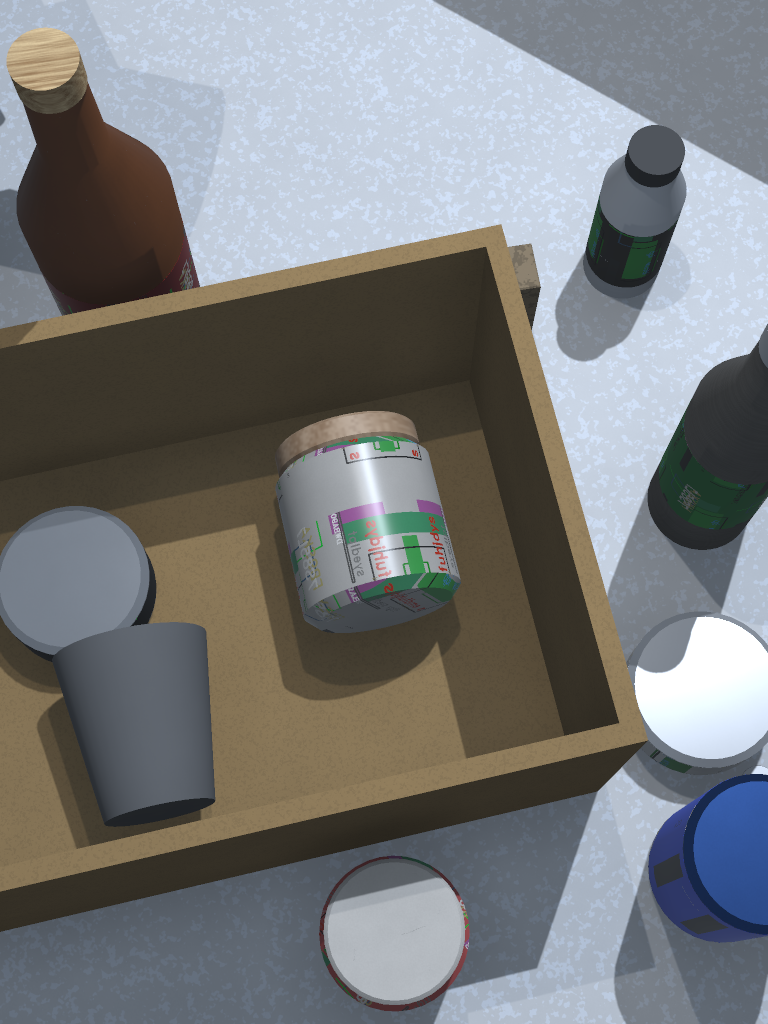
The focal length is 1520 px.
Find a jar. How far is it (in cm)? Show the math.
Position in the image: (394, 933)
Edge pixels: (360, 865), (428, 1002)
Apparent size = sqrt((428 - 360)**2 + (1002 - 865)**2) = 153 px
Actual size ~ 7.2 cm
Depth = focal length * actual size / apparent size = 1520 * 7.2 / 153 = 71.5 cm
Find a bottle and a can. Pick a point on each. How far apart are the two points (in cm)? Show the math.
Bottle: at (636, 214), depth ~ 82.6 cm
Can: at (701, 692), depth ~ 80.8 cm
Offset across the image ~ 26.0 cm
Depth offset = 82.6 - 80.8 = 1.8 cm
Straight-line distance = sqrt(offset across the image**2 + depth offset**2) = sqrt(26.0**2 + 1.8**2) = 26.1 cm
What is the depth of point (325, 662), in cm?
84.6
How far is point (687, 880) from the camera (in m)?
0.71
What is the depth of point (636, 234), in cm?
84.1
